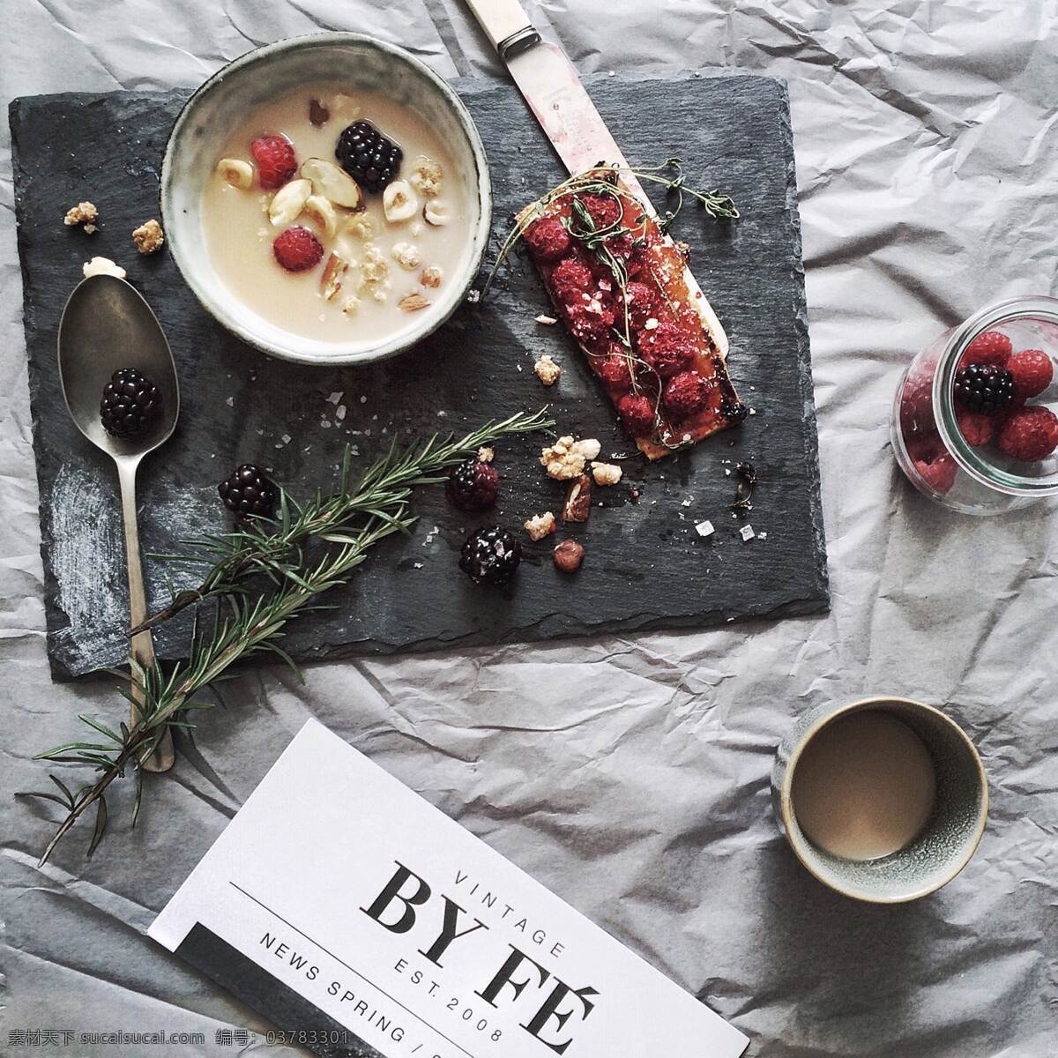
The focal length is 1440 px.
How long is the metal spoon in reality? A rough figure will do.
Approximately 0.19m
Does the metal spoon have a width larger than 0.09m? True or false?
False
Please estimate how far the ceramic cup seen at (936, 830) lies from the ceramic bowl seen at (275, 84). A rough figure will do.
Approximately 0.36m
Set the gripper width for the cup of coffee seen at (879, 797): how wide is it? A rough figure will do.
Approximately 0.08m
Please tell me how long the raspberry tart is. A rough figure will do.
Approximately 0.11m
Any idea how wide the ceramic bowl seen at (275, 84) is? A rough figure will do.
Approximately 0.12m
the depth at the raspberry tart? A rough figure will do.
Approximately 0.54m
